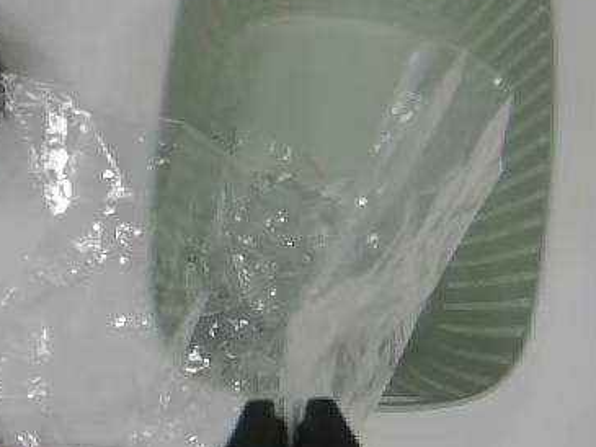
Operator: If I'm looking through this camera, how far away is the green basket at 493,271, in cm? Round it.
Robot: The depth is 34 cm.
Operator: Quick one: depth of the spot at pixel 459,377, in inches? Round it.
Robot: Looks like 13 in.
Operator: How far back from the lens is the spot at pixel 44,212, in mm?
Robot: 389 mm.
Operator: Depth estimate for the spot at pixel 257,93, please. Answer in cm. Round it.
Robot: That's 40 cm.
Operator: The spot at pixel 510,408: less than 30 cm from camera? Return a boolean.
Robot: false
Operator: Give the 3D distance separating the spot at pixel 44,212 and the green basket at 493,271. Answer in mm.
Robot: I get 213 mm.
